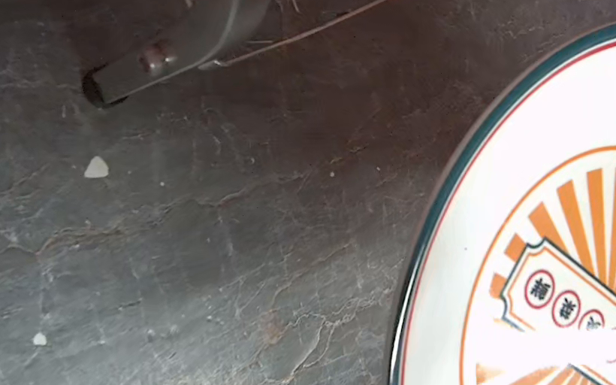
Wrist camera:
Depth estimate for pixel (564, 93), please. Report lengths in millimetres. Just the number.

132

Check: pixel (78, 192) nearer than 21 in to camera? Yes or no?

Yes.

